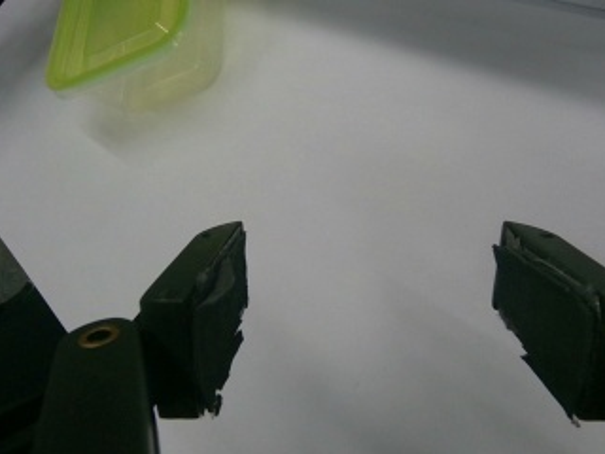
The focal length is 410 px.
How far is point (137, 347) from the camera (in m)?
0.064
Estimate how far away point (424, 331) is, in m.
0.174
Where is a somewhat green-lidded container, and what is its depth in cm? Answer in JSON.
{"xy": [137, 48], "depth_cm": 23.4}
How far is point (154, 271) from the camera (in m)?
0.237
